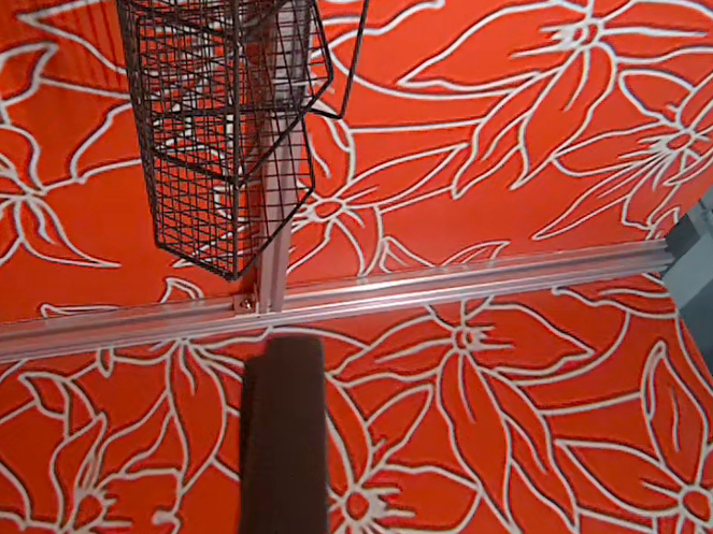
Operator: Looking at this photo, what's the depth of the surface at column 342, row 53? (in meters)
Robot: 0.590 meters, roughly.
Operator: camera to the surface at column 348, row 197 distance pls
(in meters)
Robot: Somewhere near 0.778 meters.
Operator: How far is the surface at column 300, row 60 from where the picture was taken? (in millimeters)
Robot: I'd say 547 millimeters.
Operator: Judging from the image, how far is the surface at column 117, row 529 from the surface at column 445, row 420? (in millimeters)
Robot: roughly 399 millimeters
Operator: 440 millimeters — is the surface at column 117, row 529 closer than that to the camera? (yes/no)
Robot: no
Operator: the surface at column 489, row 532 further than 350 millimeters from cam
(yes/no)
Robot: yes
